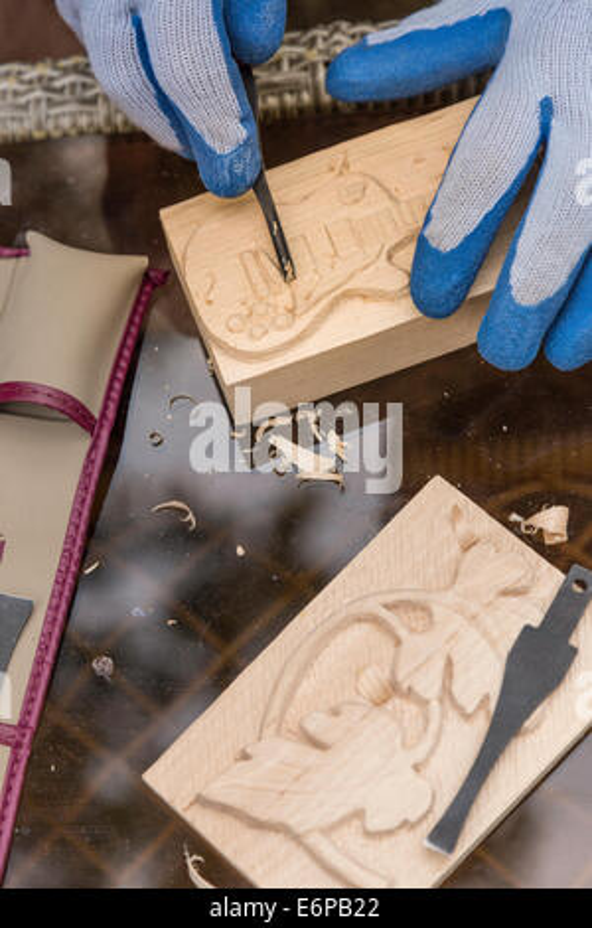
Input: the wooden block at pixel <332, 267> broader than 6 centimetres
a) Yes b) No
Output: a
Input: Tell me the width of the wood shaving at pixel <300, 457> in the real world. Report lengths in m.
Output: 0.008 metres
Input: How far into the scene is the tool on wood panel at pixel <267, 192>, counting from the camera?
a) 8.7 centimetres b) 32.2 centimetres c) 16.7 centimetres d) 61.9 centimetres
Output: d
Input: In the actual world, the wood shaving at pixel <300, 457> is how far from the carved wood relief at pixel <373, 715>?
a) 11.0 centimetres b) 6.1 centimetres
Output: a
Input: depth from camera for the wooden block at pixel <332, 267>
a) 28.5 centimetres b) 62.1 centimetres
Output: b
